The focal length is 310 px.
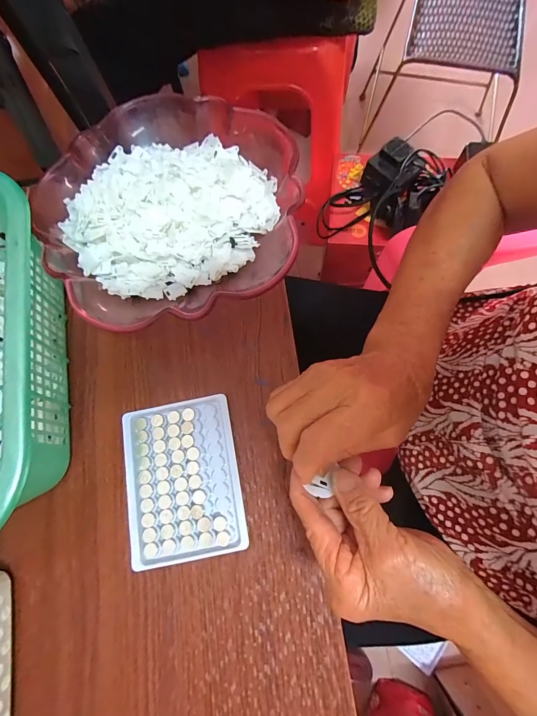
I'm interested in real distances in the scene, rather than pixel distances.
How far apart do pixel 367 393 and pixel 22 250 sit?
0.273m

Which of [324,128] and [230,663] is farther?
[324,128]

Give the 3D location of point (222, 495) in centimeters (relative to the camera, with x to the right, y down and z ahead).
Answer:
(-4.0, 12.0, 27.3)

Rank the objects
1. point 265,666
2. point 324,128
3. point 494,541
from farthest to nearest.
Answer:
point 324,128, point 494,541, point 265,666

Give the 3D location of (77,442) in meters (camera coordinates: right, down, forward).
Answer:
(-0.180, 0.080, 0.296)

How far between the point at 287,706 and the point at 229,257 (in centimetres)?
37.5

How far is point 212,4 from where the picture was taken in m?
0.513

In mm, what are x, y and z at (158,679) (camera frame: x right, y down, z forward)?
(-84, 246, 240)

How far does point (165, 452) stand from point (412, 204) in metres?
0.474

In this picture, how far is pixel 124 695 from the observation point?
0.239m

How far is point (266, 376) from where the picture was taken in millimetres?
300

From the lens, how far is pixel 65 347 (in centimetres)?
30.8

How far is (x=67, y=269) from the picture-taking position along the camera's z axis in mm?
299

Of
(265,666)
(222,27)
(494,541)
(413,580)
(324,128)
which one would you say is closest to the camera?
(413,580)

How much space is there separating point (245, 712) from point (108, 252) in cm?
39.6

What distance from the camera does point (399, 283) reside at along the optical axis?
0.851 ft

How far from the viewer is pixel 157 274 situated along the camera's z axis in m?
0.315

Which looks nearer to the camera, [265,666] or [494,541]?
[265,666]

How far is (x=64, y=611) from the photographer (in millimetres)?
260

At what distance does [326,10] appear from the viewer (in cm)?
47.6

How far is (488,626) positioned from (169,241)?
1.226 ft

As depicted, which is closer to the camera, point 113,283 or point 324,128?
point 113,283

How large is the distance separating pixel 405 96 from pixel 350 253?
90.3 cm
